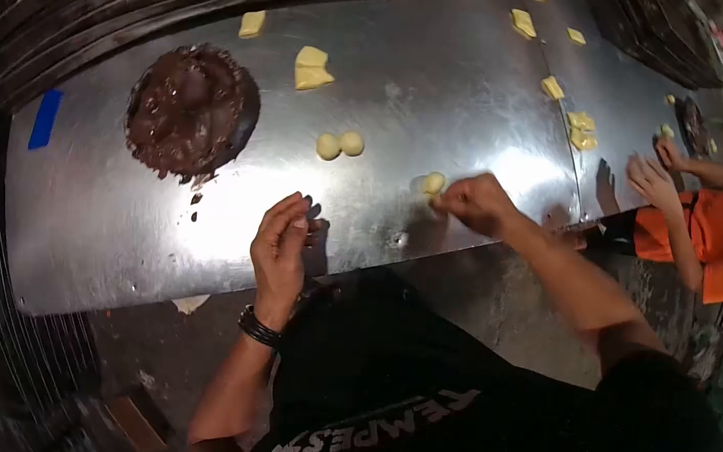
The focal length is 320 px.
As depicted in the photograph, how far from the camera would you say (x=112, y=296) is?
0.39 meters

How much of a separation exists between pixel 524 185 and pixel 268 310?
451 millimetres

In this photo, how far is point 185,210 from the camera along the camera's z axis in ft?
1.34

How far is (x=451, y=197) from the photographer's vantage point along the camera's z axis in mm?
372

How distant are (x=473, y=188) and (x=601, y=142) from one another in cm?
44.6

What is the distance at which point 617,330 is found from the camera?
0.829 ft

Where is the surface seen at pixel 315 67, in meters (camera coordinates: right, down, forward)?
(-0.072, -0.239, 0.431)

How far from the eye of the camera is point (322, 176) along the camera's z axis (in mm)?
442

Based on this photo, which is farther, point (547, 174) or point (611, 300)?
point (547, 174)

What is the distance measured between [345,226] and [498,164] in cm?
27.5

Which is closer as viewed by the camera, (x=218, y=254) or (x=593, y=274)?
(x=593, y=274)

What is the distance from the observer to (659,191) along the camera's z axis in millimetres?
446

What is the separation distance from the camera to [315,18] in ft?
1.47

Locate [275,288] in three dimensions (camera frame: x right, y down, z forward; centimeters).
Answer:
(-9.0, 6.4, 31.7)

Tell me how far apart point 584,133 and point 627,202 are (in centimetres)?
21.9

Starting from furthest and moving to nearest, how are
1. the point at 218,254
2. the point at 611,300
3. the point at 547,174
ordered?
the point at 547,174 > the point at 218,254 > the point at 611,300

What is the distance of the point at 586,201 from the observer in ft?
1.73

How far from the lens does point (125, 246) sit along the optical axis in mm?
390

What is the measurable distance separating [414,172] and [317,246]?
17.9 centimetres

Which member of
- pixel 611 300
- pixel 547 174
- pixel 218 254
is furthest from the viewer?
pixel 547 174

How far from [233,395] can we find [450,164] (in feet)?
1.43

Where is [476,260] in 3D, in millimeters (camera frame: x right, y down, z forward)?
(503, 150, 1311)
